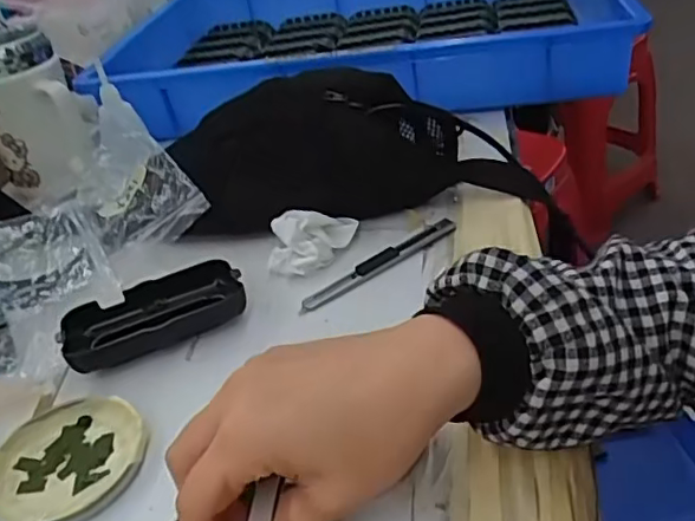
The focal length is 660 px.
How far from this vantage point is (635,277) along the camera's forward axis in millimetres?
313

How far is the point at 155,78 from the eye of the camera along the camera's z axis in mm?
651

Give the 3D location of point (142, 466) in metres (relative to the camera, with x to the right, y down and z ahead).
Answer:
(-0.105, 0.106, 0.350)

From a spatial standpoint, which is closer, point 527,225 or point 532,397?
point 532,397

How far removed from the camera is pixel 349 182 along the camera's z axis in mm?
504

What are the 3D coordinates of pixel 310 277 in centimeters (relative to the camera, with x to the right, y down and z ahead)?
(-2.6, 1.2, 46.5)

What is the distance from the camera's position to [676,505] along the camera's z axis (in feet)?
2.884

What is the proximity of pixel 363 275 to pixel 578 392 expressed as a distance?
204 millimetres

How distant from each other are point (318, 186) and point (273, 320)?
0.122 metres

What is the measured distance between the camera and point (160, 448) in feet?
1.179

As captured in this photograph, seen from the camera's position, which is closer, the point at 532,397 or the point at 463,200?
the point at 532,397

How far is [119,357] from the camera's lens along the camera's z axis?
1.361 ft

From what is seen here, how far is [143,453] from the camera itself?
354 mm

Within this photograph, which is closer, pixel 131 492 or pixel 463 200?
pixel 131 492

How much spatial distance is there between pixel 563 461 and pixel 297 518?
5.13 inches

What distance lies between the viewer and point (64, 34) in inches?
35.39

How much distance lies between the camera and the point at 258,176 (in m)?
0.525

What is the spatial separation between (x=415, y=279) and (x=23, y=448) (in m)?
0.252

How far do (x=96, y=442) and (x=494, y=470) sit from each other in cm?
21.7

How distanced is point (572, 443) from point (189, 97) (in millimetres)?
501

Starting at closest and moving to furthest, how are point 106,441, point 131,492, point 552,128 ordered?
1. point 131,492
2. point 106,441
3. point 552,128

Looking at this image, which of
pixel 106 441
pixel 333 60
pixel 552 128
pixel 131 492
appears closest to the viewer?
pixel 131 492

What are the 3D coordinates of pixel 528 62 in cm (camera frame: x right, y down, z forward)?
(16.0, -17.5, 57.7)
